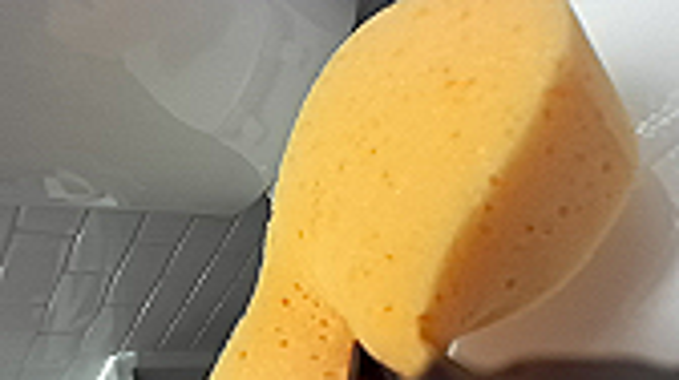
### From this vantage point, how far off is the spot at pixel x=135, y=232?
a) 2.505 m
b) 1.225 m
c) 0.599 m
c) 0.599 m

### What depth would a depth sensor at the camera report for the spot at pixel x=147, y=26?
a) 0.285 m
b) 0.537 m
a) 0.285 m

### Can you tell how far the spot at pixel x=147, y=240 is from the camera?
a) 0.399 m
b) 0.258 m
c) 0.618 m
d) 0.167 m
c) 0.618 m

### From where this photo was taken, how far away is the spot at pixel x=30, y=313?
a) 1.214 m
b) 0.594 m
b) 0.594 m

